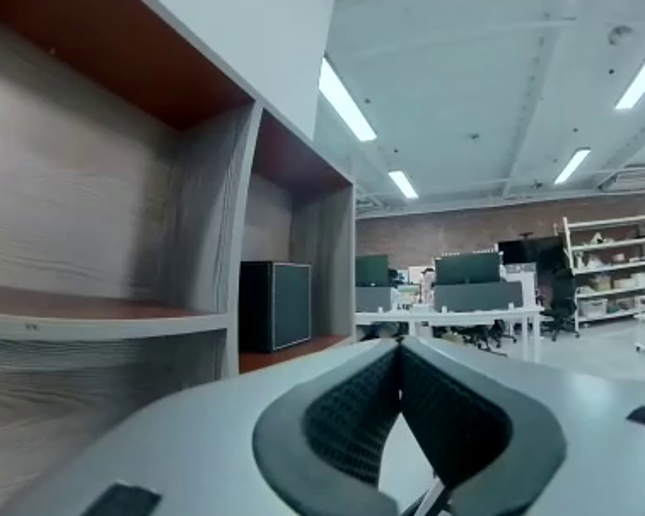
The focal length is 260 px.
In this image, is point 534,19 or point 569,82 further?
point 569,82

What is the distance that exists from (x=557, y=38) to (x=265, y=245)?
232.7 cm

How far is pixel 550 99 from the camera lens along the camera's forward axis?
167.7cm

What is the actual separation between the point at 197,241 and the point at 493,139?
366.6 cm

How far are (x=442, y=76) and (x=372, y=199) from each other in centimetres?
284.9

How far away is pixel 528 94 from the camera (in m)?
1.74

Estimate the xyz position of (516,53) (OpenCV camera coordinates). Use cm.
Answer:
(153.1, -172.6, 132.6)

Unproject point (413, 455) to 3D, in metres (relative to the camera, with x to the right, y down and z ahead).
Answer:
(0.392, 1.022, 1.113)

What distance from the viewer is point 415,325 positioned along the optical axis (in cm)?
231.6

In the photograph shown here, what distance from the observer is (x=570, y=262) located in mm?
3120

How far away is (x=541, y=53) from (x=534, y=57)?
8.0 centimetres

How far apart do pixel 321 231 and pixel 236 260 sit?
10.41 inches

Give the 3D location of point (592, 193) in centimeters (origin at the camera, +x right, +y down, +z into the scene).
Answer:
(504.7, -108.8, 303.0)

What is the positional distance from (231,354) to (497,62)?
2.66 metres

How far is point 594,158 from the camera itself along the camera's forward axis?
243.2 cm

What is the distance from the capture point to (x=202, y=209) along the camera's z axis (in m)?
0.26

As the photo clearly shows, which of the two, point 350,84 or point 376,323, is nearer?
point 350,84

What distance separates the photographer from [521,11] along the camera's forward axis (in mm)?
939

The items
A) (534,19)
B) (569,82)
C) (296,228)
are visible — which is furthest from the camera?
(569,82)

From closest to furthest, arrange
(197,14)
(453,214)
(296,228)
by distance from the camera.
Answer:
(197,14) → (296,228) → (453,214)

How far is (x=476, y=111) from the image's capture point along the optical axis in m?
2.21

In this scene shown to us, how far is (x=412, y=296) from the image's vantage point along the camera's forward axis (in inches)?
95.42

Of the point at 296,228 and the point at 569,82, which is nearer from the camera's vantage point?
the point at 296,228
